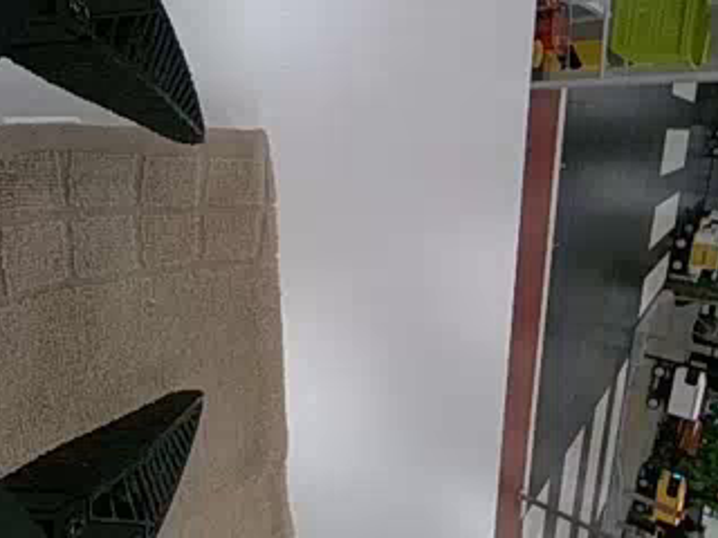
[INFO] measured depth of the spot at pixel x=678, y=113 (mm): 5877
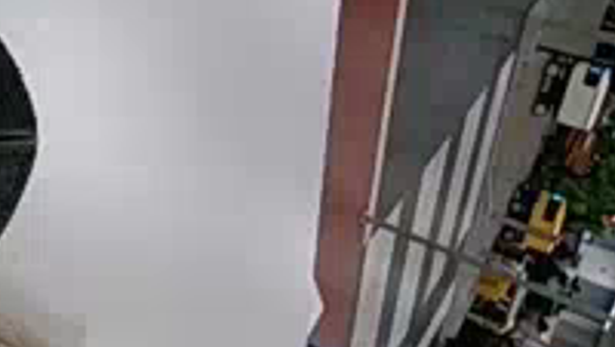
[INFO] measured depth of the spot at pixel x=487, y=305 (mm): 8999
